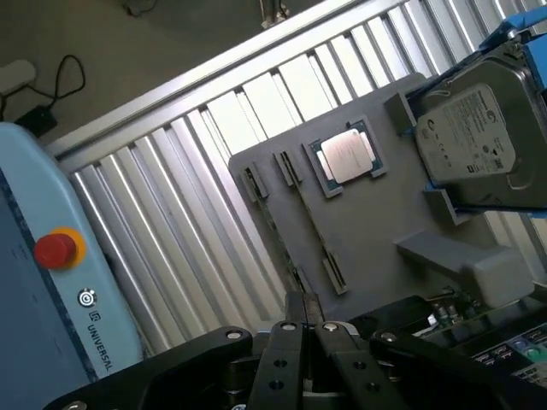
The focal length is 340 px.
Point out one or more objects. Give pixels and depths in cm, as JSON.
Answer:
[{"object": "processor chip", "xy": [346, 155], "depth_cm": 31.2}, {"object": "light blue pendant", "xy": [51, 325], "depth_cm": 30.7}, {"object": "red button", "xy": [55, 249], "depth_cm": 28.0}]

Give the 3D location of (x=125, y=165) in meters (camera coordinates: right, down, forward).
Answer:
(-0.149, -0.044, 0.339)

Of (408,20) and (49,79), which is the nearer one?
(408,20)

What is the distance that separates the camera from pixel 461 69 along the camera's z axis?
0.720 feet

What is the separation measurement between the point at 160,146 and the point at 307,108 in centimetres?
15.2

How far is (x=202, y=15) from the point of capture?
116.6 cm

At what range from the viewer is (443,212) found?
0.988ft

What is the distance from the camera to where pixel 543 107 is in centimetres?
17.6

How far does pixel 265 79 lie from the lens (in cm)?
33.3

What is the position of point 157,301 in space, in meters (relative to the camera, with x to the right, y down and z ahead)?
(-0.118, 0.094, 0.343)

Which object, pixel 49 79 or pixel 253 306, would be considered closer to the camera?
pixel 253 306

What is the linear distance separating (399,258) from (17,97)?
4.697 ft

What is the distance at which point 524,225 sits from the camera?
33.4 cm

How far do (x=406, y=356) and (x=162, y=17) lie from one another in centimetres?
136.0

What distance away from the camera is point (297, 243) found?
1.083 ft

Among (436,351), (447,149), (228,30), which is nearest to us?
(436,351)

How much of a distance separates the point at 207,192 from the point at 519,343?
327 millimetres

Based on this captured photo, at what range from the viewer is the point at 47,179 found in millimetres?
296
